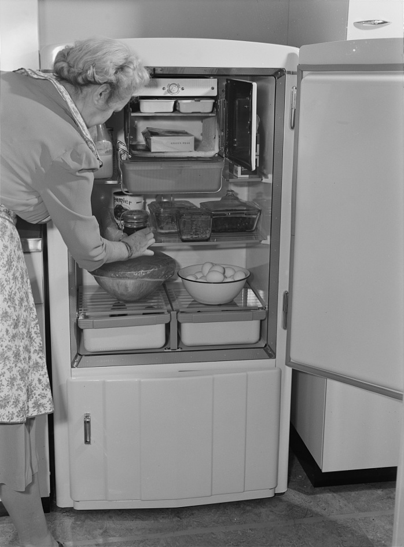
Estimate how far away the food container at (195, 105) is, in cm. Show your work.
Endpoints: (176, 106), (213, 106)
Real size: about 11.5 cm
Size in the image = 213 - 176 = 37 px
Focal length: about 590 px
Depth = focal length * real size / size in the image = 590 * 11.5 / 37 = 183.4 cm
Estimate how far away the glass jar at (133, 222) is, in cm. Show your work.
Endpoints: (121, 220), (149, 220)
Real size: about 9.1 cm
Size in the image = 149 - 121 = 28 px
Depth = focal length * real size / size in the image = 590 * 9.1 / 28 = 191.8 cm
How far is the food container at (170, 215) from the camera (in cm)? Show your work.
Endpoints: (148, 208), (198, 208)
Real size: about 16.6 cm
Size in the image = 198 - 148 = 50 px
Depth = focal length * real size / size in the image = 590 * 16.6 / 50 = 195.9 cm
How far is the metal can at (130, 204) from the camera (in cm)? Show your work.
Endpoints: (119, 191), (119, 224)
Real size: about 10.9 cm
Size in the image = 224 - 191 = 33 px
Depth = focal length * real size / size in the image = 590 * 10.9 / 33 = 194.9 cm
